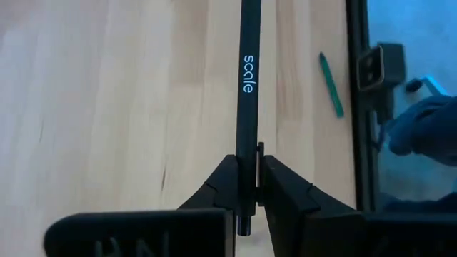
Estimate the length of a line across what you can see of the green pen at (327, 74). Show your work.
Actual size ≈ 8.9 cm
Opposite edges: (320, 52), (341, 116)
Size in the image = sqrt((341 - 320)^2 + (116 - 52)^2) = 67 px
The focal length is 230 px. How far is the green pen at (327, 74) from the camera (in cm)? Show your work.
Depth = focal length * actual size / size in the image = 230 * 8.9 / 67 = 30.6 cm
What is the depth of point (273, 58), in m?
0.309
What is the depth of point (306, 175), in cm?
28.3
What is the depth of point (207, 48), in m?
0.312
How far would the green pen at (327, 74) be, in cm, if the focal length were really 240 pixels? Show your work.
Depth = focal length * actual size / size in the image = 240 * 8.9 / 67 = 31.9 cm
